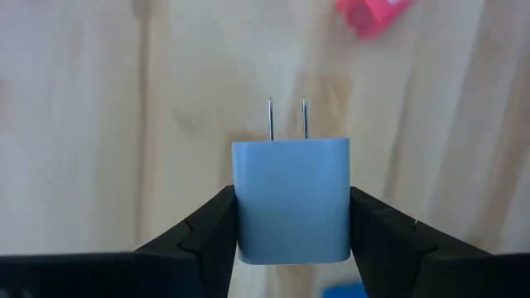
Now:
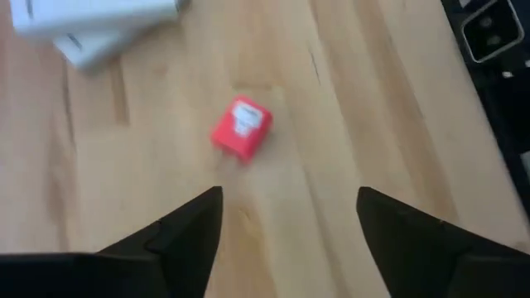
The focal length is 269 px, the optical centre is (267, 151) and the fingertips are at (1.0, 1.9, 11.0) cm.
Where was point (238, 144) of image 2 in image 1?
[382, 10]
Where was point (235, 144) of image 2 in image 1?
[378, 9]
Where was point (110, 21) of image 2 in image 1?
out of view
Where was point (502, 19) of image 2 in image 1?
out of view
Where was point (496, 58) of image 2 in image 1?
out of view
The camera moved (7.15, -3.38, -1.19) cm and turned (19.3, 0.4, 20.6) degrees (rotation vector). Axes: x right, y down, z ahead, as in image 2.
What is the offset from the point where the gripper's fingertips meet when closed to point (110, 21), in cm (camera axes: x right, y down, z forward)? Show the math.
Same point in image 1: out of view, so can't triangulate
Estimated depth ≈ 20.5 cm
Right of the camera ≈ -12.1 cm
Down from the camera ≈ -10.0 cm
From the fingertips = (right, down, depth) − fingertips = (-12.1, -10.0, 20.5) − (1.0, 1.9, 11.0) = (-13.1, -11.9, 9.5) cm
Would closing now pinch that exact spot? no
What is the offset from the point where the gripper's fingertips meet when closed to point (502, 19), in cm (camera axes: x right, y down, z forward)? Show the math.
Same point in image 1: out of view, so can't triangulate
Estimated depth ≈ 23.0 cm
Right of the camera ≈ 20.3 cm
Down from the camera ≈ -11.4 cm
From the fingertips = (right, down, depth) − fingertips = (20.3, -11.4, 23.0) − (1.0, 1.9, 11.0) = (19.3, -13.3, 12.0) cm
Would closing now pinch that exact spot? no
